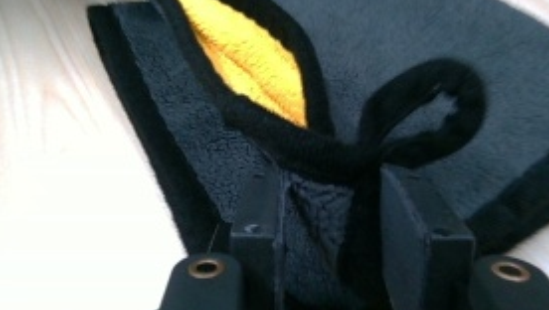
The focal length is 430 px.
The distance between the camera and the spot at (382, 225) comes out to 9.9 centimeters.
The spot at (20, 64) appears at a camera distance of 22.1 centimeters.
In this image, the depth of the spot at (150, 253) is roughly 15.0 centimeters.
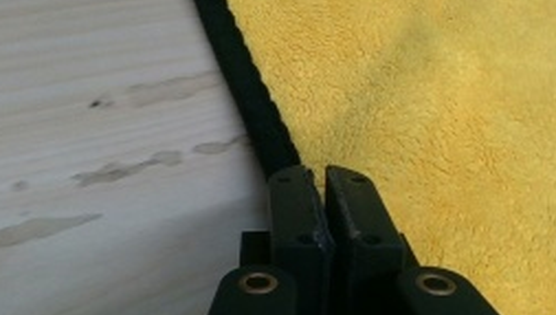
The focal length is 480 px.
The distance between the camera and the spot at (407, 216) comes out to 12.5 centimeters.
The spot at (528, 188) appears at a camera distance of 14.6 centimeters.
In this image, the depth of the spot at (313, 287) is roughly 7.8 centimeters.
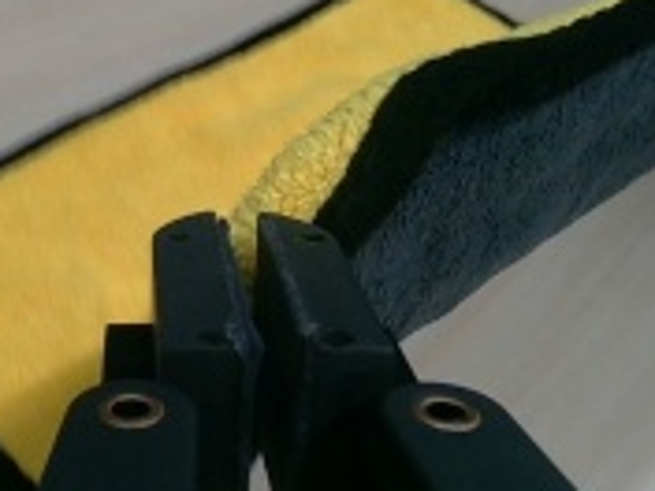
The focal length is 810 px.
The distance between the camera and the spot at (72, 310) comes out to 25.1 centimeters.
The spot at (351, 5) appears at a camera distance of 41.7 centimeters.
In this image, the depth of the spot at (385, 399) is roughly 7.8 centimeters.
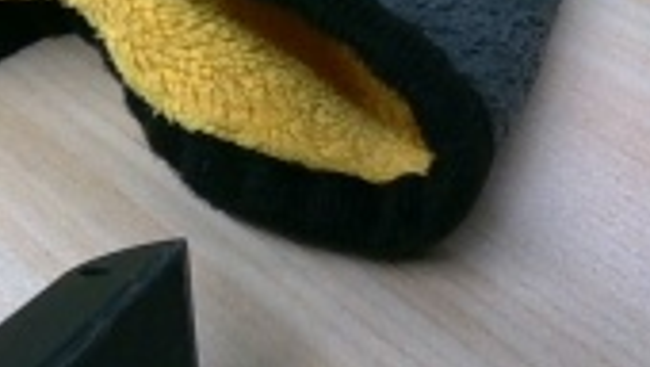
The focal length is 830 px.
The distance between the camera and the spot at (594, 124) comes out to 11.5 centimeters.
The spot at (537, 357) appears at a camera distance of 9.9 centimeters.
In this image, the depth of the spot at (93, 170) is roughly 12.3 centimeters.
